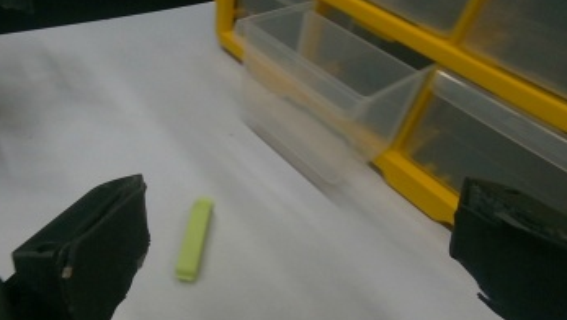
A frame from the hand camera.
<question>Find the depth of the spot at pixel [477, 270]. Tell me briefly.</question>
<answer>8.1 centimetres.</answer>
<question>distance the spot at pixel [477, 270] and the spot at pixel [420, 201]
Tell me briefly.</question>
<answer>Best guess: 22.2 centimetres.</answer>
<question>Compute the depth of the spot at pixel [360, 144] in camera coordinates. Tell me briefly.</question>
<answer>That's 24.9 centimetres.</answer>
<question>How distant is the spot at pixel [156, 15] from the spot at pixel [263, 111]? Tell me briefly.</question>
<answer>It comes to 28.1 centimetres.</answer>
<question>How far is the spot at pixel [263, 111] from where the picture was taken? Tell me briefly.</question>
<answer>Approximately 29.2 centimetres.</answer>
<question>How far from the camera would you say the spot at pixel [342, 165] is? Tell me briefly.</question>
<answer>That's 25.5 centimetres.</answer>
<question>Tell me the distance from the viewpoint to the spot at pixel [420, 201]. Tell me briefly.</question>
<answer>Roughly 29.2 centimetres.</answer>
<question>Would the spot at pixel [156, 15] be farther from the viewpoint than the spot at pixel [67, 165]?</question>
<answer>Yes</answer>
